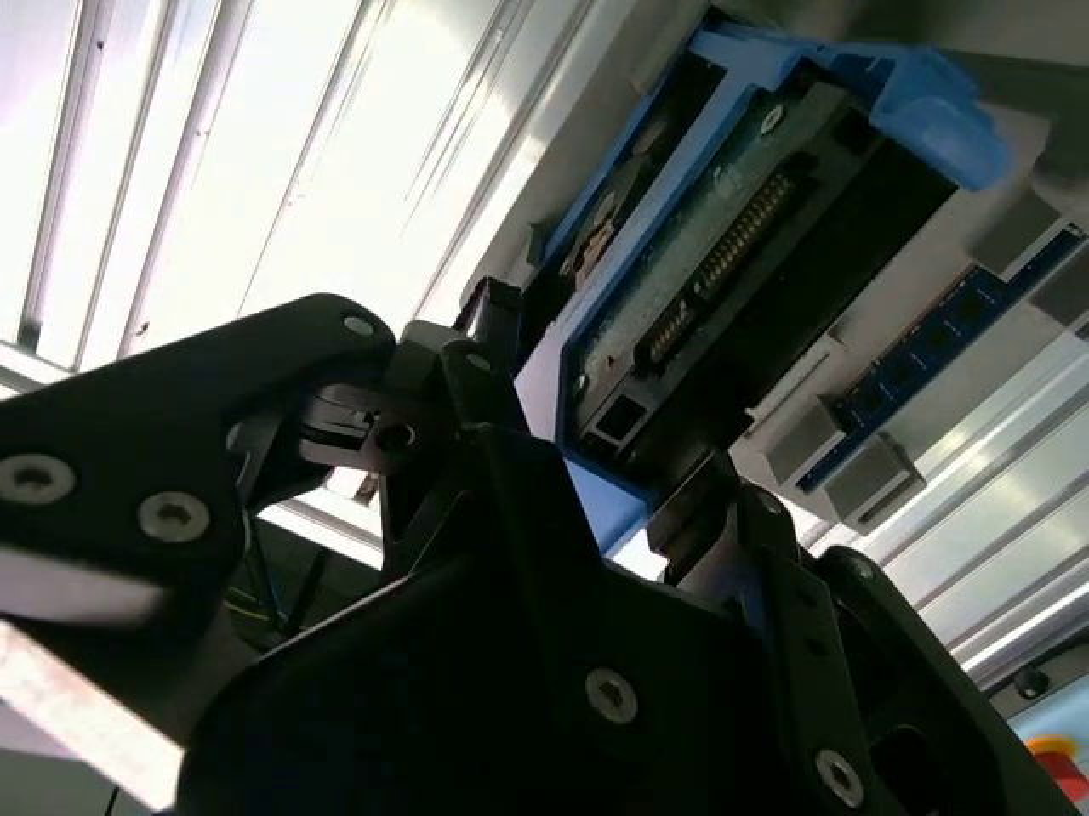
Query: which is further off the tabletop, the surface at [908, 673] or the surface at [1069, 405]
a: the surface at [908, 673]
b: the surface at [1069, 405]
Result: a
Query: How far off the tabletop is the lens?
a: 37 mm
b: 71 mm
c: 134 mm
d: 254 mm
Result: d
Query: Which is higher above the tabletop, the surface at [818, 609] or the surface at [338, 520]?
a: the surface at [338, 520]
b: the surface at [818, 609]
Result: b
